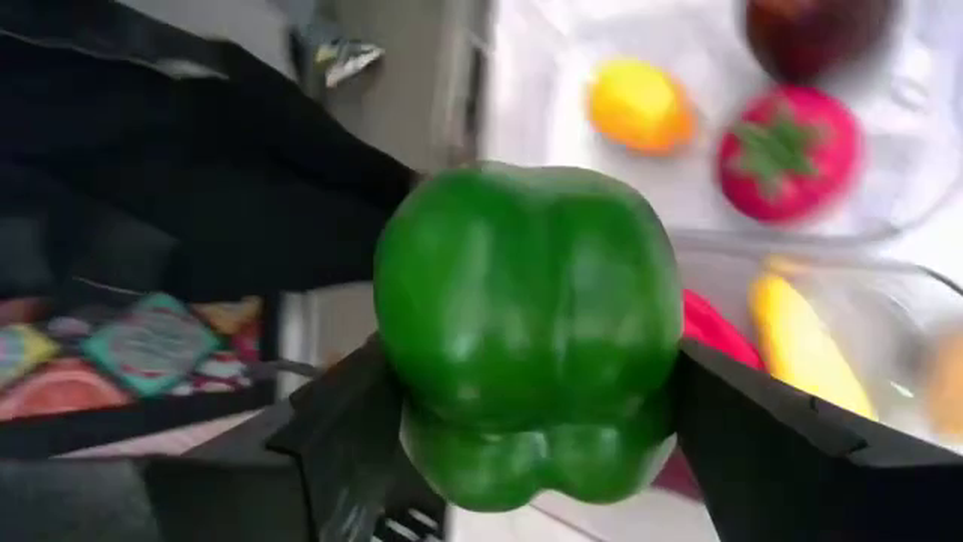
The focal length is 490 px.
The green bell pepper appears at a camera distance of 8.3 cm.
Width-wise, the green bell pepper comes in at 5.5 cm.
